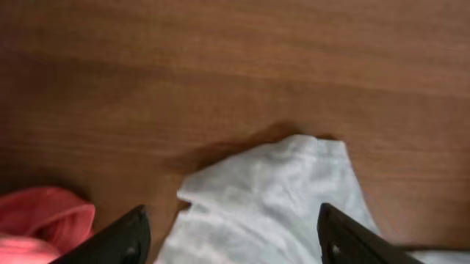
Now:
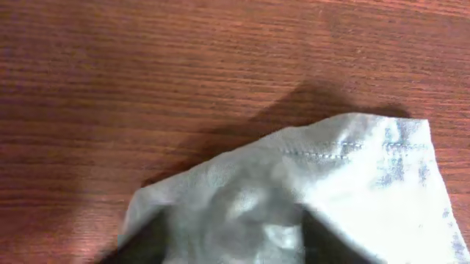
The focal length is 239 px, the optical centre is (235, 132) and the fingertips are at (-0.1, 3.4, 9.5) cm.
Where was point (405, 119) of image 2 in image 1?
[330, 140]
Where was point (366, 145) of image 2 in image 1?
[307, 155]
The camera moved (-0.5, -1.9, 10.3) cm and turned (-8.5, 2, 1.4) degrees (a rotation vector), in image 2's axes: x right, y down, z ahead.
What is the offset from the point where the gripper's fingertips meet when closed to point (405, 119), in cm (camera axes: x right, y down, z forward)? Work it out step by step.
Match in image 1: (330, 140)
Lens distortion: small
Corrected for the turn = (330, 140) rotated by (8.5, -2, -1.4) degrees = (321, 102)
Shift in x = 321 − 405 = -84 px
Pixels from centre = 321 − 235 = 86 px
Depth = (focal length × move right − pixels from centre × move ahead) / shift = (239 × (-0.5) − 86 × 10.3) / (-84) = (-119.5 − 885.8) / (-84) = -1005.3 / (-84) = 12.0 cm
Right of the camera = (x − centre x) × depth / focal length = (405 − 235) × 12.0 / 239 = 8.5 cm
Down from the camera = (y − centre y) × depth / focal length = (119 − 132) × 12.0 / 239 = -0.7 cm
Offset = (right, down, depth) − fingertips = (8.5, -0.7, 12.0) − (-0.1, 3.4, 9.5) = (8.6, -4.1, 2.5) cm
Would closing now pinch that exact spot? no
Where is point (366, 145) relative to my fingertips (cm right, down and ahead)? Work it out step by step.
Match in image 1: (307, 155)
Lens distortion: small
Corrected for the turn = (307, 155) rotated by (8.5, -2, -1.4) degrees = (298, 118)
Shift in x = 298 − 366 = -68 px
Pixels from centre = 298 − 235 = 63 px
Depth = (focal length × move right − pixels from centre × move ahead) / shift = (239 × (-0.5) − 63 × 10.3) / (-68) = (-119.5 − 648.9) / (-68) = -768.4 / (-68) = 11.3 cm
Right of the camera = (x − centre x) × depth / focal length = (366 − 235) × 11.3 / 239 = 6.2 cm
Down from the camera = (y − centre y) × depth / focal length = (145 − 132) × 11.3 / 239 = 0.6 cm
Offset = (right, down, depth) − fingertips = (6.2, 0.6, 11.3) − (-0.1, 3.4, 9.5) = (6.3, -2.8, 1.8) cm
Would closing now pinch that exact spot? no
